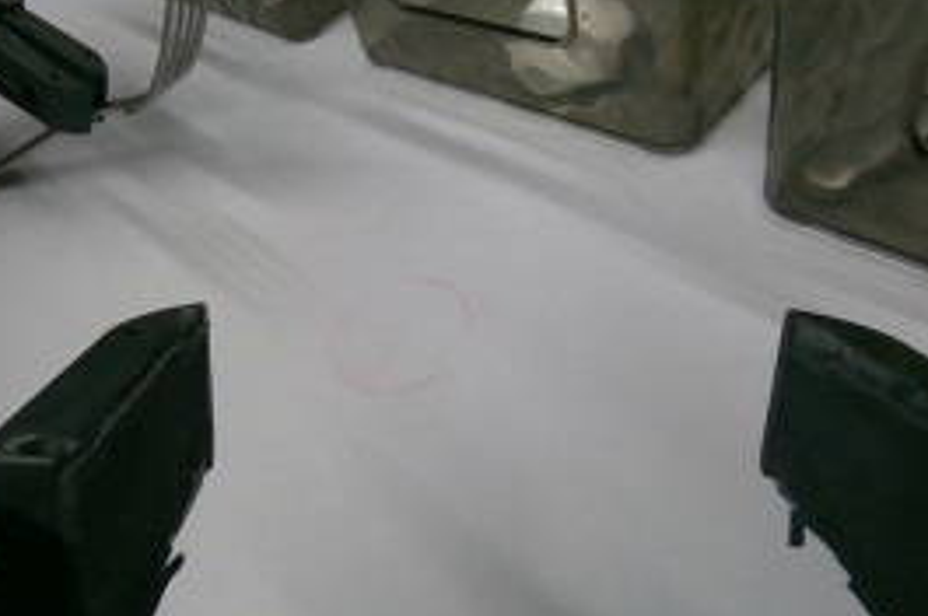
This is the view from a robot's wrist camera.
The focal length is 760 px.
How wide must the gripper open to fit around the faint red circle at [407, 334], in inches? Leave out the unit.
1.5
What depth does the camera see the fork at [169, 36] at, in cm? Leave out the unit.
37.9
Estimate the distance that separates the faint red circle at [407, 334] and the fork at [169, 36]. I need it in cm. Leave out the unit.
25.1
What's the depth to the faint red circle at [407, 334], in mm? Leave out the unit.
208
